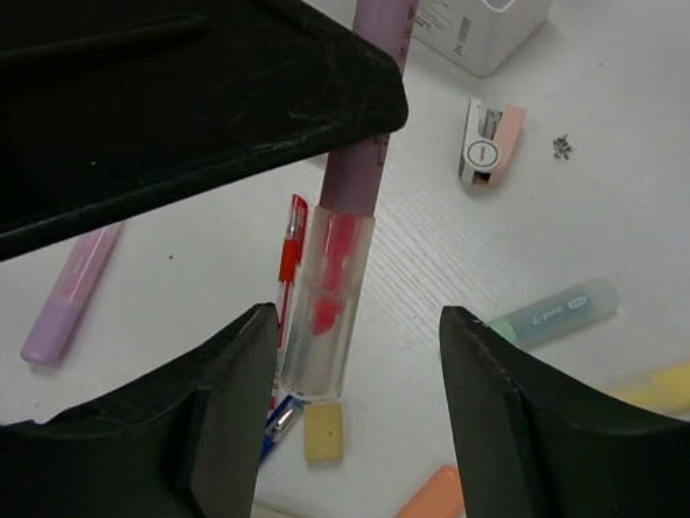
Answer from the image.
Quick sanity check: point (216, 283) more than 20 cm out from the camera?
Answer: yep
Figure out whether point (28, 343) or point (421, 515) is nearer the camera.
Answer: point (421, 515)
Can you tell how far point (689, 398) is from the camera?
Answer: about 30.5 cm
Give the 3D distance separating point (407, 294) and point (15, 382).
Answer: about 26.7 cm
Measure point (28, 343) to point (421, 515), straight line.
Answer: about 26.8 cm
